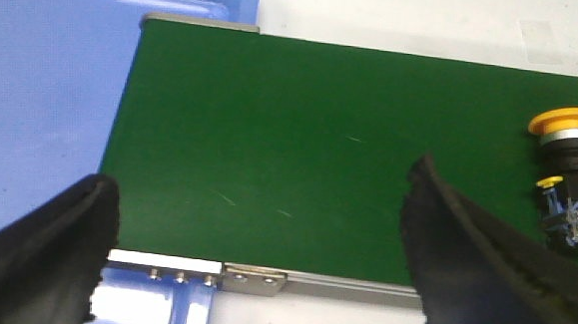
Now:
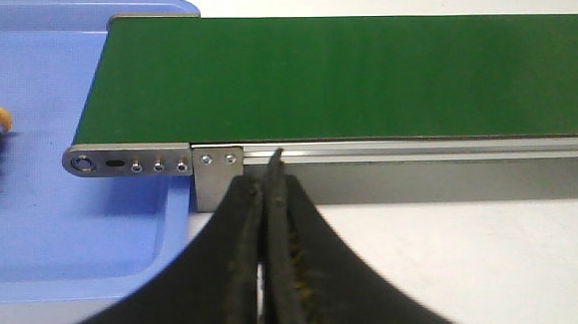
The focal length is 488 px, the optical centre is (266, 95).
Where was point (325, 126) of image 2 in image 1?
[396, 259]
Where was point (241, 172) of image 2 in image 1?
[277, 292]
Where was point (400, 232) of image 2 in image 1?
out of view
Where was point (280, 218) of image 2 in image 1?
on the gripper
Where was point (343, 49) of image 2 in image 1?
[437, 120]
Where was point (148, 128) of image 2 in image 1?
[173, 227]
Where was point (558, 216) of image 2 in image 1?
out of view
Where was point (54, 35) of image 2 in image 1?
out of view
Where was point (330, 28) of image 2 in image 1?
[425, 78]
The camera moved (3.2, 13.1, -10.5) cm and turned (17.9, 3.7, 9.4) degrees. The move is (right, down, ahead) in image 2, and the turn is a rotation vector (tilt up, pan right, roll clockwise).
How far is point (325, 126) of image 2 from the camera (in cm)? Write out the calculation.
In image 1: (396, 259)
Lens distortion: small
With the camera's turn undone = (396, 259) rotated by (-17.9, -3.7, -9.4) degrees = (424, 423)
Disparity in y = 423 - 126 = 297 px
Pixels from centre = 423 - 95 = 328 px
Depth = (focal length * move down - pixels from centre * move ahead) / disparity = (488 * 13.1 - 328 * (-10.5)) / 297 = (6392.8 - (-3444)) / 297 = 9836.8 / 297 = 33.1 cm
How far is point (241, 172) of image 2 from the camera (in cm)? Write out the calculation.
In image 1: (277, 292)
Lens distortion: small
With the camera's turn undone = (277, 292) rotated by (-17.9, -3.7, -9.4) degrees = (297, 498)
Disparity in y = 498 - 172 = 326 px
Pixels from centre = 498 - 95 = 403 px
Depth = (focal length * move down - pixels from centre * move ahead) / disparity = (488 * 13.1 - 403 * (-10.5)) / 326 = (6392.8 - (-4231.5)) / 326 = 10624.3 / 326 = 32.6 cm
